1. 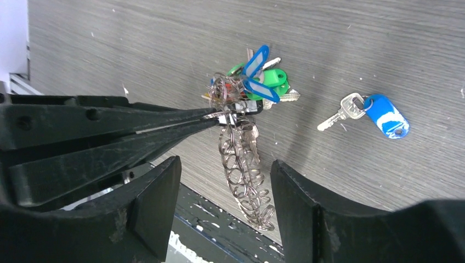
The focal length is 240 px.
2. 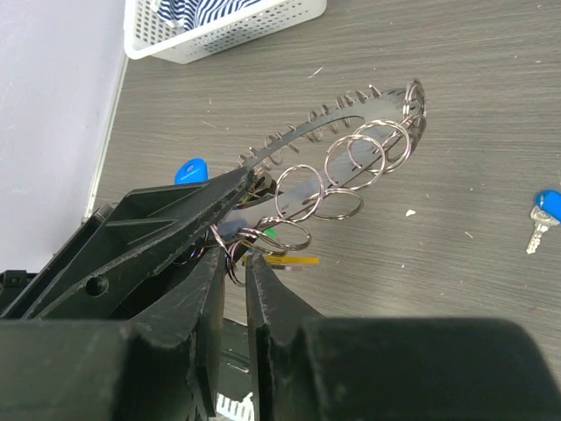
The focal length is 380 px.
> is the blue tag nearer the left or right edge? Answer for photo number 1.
right
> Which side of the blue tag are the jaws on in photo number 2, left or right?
right
